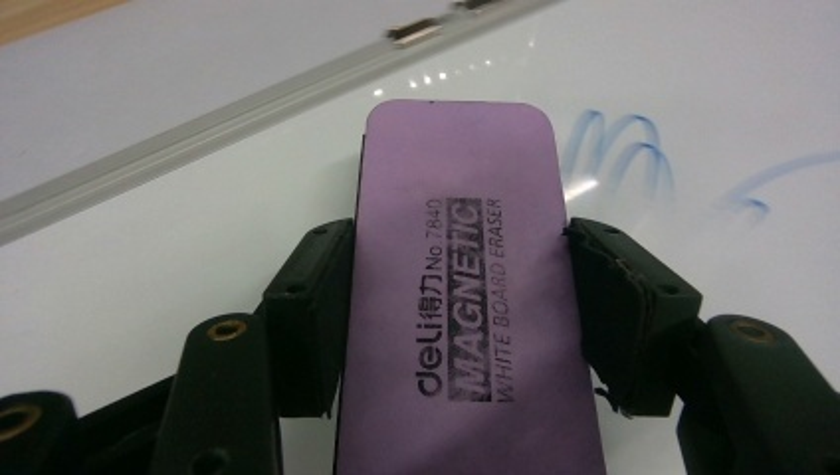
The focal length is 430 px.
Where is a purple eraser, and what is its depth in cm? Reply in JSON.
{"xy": [468, 400], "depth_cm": 7.6}
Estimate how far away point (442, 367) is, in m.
0.08
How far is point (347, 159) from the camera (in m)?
0.15
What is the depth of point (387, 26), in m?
0.19
